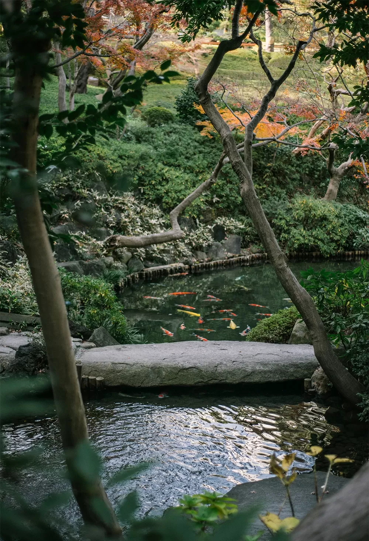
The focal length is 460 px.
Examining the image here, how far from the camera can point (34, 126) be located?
44.3 inches

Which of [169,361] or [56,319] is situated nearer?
[56,319]

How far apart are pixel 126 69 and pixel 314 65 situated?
934 centimetres

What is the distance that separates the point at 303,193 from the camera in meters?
17.1

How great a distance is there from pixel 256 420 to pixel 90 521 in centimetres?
352

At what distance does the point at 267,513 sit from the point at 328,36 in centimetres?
1429

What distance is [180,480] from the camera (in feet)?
10.9

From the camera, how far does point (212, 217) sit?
1491 cm

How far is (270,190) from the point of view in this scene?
54.2 feet

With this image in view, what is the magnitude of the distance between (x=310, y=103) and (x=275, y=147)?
10.9ft

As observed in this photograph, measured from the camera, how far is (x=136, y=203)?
516 inches

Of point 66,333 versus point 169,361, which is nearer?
point 66,333

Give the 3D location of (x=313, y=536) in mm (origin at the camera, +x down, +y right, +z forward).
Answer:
(464, 225, 807)

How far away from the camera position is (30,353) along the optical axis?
489cm

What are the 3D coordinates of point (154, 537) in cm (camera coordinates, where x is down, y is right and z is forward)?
(40, -4, 69)

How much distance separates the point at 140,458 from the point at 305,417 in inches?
68.3

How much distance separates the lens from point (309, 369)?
517 cm

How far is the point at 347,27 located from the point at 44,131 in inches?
111

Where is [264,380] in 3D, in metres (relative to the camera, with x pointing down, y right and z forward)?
(1.21, 0.88, 5.09)

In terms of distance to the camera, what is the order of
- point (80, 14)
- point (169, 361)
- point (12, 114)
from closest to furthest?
point (12, 114) → point (80, 14) → point (169, 361)

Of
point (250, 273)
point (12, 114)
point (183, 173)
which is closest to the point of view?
point (12, 114)

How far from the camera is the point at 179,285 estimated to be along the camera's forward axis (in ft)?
35.8
